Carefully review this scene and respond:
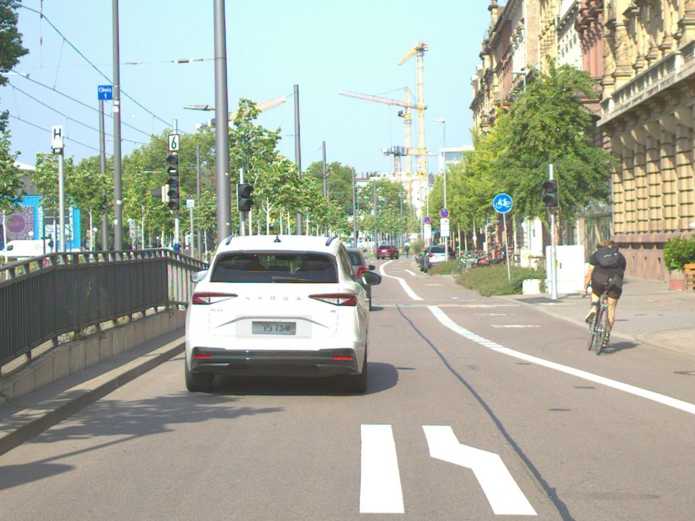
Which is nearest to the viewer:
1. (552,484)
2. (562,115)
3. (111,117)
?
(552,484)

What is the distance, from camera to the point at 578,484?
1144 centimetres

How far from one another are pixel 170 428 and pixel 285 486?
353 cm

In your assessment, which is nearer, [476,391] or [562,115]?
[476,391]

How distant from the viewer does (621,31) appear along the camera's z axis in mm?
74606

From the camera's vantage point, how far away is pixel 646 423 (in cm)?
1564

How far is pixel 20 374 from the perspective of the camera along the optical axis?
16.0 metres

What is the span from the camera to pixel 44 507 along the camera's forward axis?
1029 cm

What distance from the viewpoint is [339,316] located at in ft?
55.1

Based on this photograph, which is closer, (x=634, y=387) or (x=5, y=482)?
(x=5, y=482)

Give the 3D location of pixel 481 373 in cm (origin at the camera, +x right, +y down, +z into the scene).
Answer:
(158, 132, 2116)

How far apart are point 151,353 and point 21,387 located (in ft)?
23.5

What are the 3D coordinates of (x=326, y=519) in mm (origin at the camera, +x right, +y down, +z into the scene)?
(-115, 1422, 9925)

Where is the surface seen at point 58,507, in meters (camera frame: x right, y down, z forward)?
(-1.67, 1.41, 10.34)

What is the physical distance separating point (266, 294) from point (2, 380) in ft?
8.54

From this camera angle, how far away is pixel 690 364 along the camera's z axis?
22.9m

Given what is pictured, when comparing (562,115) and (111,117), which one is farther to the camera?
(562,115)

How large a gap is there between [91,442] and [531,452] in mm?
3320

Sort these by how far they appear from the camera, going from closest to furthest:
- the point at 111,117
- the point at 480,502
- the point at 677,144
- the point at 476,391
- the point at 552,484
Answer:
the point at 480,502
the point at 552,484
the point at 476,391
the point at 111,117
the point at 677,144

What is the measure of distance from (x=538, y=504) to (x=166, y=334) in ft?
48.9

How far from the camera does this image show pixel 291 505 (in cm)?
1045

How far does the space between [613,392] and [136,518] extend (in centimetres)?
954

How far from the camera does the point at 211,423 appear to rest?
15.1 metres
